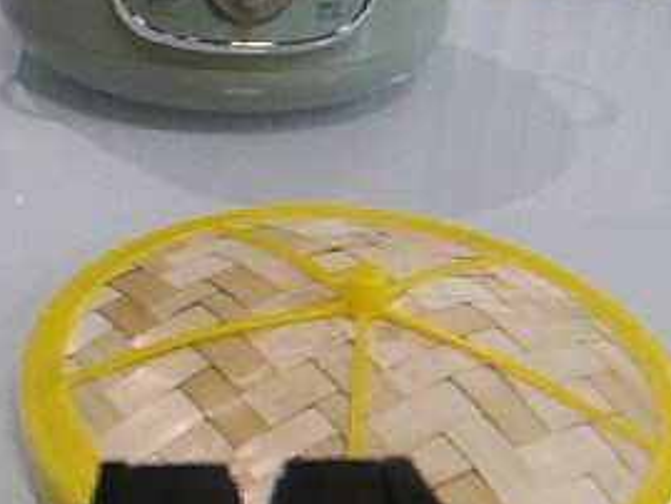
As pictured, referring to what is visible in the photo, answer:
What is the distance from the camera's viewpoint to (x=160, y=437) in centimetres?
35.2

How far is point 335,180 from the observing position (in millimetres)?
567

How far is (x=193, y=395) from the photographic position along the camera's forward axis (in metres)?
0.365

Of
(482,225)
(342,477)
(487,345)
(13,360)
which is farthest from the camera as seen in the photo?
(482,225)

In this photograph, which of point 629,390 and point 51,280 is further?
point 51,280

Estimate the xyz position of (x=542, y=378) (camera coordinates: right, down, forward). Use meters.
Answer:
(0.063, 0.039, 0.385)

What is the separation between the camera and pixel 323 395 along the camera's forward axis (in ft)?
1.191

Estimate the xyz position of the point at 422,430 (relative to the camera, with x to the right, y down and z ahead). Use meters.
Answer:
(0.025, 0.051, 0.356)

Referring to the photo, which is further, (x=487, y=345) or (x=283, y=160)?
(x=283, y=160)

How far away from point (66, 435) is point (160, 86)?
0.831 feet

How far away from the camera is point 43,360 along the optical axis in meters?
0.390

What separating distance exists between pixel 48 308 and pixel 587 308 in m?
0.190

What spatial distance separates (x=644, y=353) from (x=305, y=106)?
234mm

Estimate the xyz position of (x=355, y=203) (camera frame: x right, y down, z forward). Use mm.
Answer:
(9, -22, 549)

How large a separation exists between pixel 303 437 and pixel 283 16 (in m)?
0.258

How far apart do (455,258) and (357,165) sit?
0.139m

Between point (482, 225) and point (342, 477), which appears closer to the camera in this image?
point (342, 477)

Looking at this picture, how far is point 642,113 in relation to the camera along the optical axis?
26.53 inches

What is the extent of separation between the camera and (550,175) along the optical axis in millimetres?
593

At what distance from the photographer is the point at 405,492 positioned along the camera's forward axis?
0.110m

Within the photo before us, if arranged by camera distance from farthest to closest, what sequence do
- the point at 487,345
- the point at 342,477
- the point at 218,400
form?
the point at 487,345 → the point at 218,400 → the point at 342,477

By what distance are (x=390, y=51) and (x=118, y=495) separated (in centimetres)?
51.2

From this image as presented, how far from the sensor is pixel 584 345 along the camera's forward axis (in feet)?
1.368
